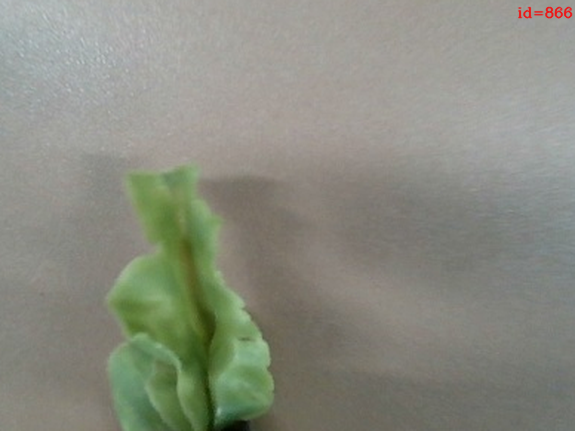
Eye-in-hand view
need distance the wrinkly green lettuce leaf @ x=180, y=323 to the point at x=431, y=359 approximately 8.6 centimetres
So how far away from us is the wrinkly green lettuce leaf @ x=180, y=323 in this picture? approximately 14.0 centimetres
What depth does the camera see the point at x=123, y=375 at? approximately 14.2 centimetres
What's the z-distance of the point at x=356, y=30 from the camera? approximately 16.7 centimetres
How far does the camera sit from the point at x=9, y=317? approximately 17.7 centimetres
